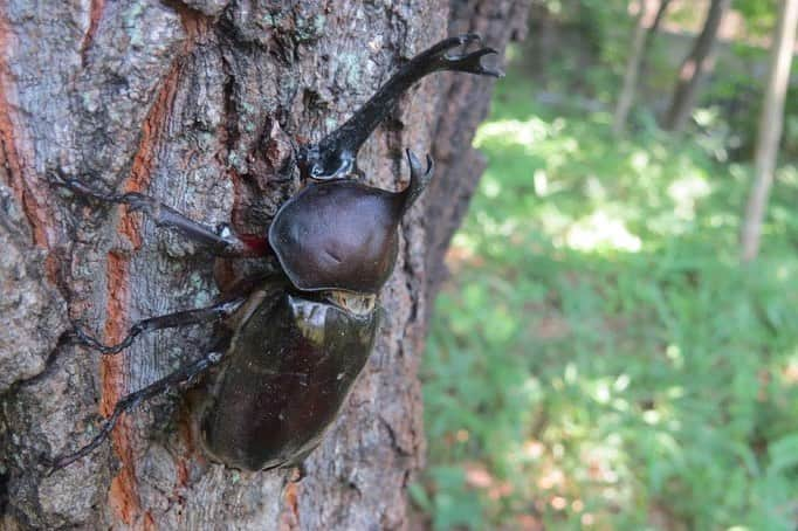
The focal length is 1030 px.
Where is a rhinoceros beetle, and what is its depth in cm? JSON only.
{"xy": [293, 301], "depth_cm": 15.4}
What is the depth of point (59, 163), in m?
0.131
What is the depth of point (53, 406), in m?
0.139
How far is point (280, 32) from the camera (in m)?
0.143
